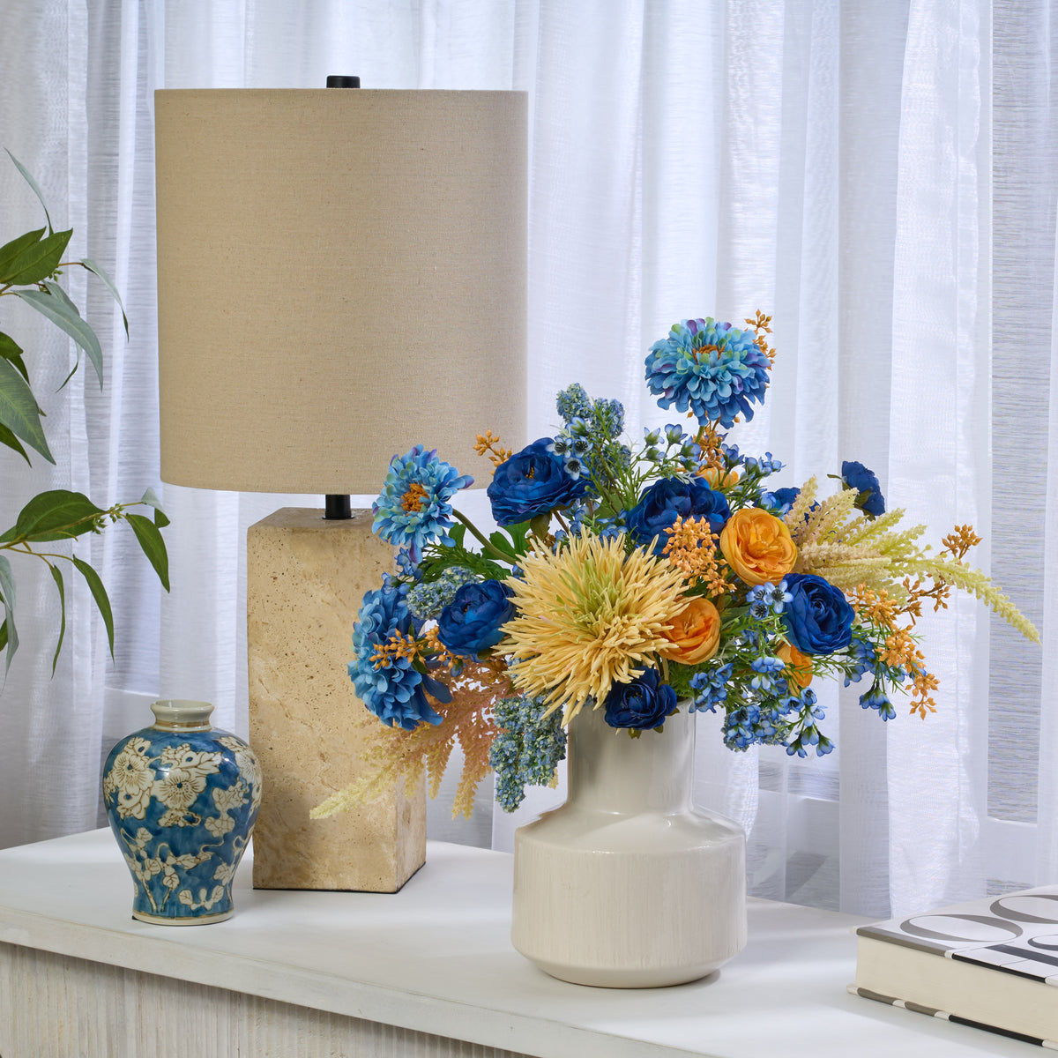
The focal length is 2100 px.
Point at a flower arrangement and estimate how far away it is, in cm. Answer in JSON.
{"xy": [636, 587], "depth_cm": 134.9}
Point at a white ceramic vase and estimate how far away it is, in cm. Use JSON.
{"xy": [629, 866], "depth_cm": 142.0}
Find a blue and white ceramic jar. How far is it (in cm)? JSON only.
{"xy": [181, 811], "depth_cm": 155.1}
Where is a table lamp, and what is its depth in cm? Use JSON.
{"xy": [333, 387], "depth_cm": 155.5}
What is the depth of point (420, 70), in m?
2.01
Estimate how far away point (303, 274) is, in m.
1.55
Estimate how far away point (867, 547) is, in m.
1.42
